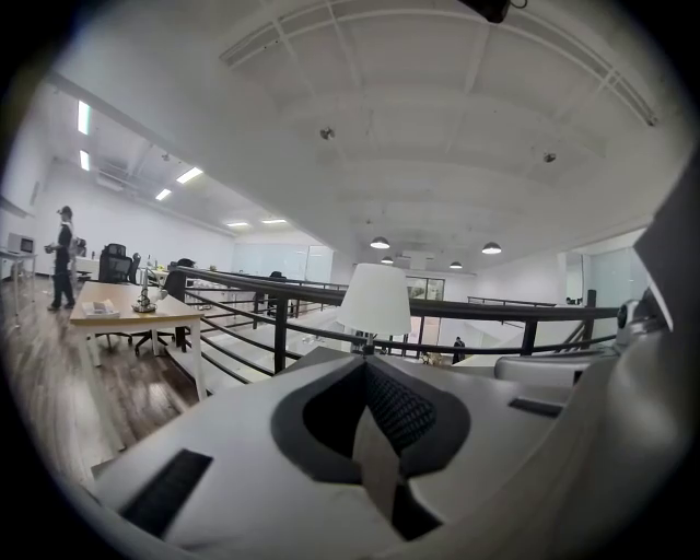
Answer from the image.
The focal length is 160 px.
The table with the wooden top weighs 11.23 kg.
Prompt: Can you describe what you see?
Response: I see a white-shaded lamp in front of my gripper, with a dark railing behind it, a wooden-topped table and office chairs to the left, and a person standing at the far left.

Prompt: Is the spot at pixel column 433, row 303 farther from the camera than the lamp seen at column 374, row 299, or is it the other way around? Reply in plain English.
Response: The spot at pixel column 433, row 303, by depth.

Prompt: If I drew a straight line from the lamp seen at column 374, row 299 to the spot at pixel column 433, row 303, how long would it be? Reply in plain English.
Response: approx 44.5 cm

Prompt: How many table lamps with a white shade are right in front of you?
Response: Just one

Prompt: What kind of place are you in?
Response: A bright, open office space

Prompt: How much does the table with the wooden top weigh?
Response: The table with the wooden top weighs 11.23 kg.

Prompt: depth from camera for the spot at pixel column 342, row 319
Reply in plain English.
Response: Its depth is about 39.4 cm.

